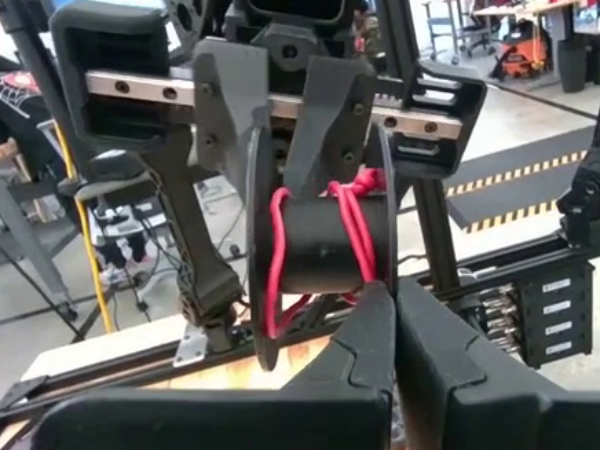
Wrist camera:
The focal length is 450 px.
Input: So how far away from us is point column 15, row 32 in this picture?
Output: About 95.8 cm.
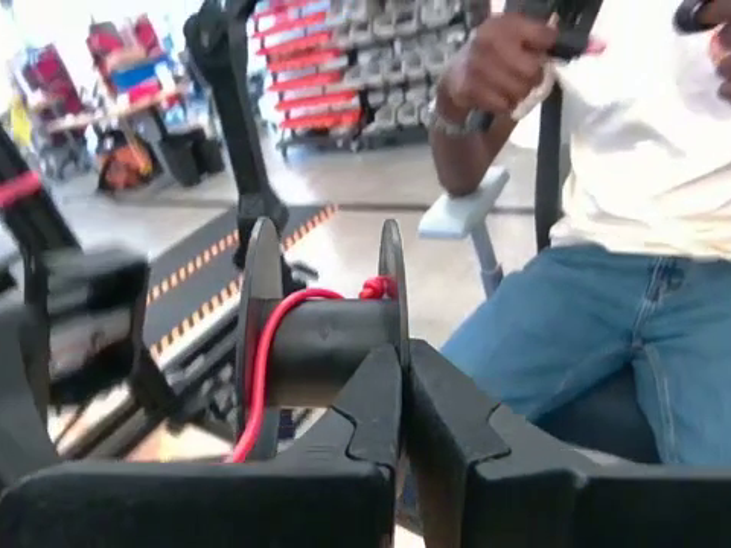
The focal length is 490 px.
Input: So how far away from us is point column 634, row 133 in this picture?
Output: About 76.0 cm.
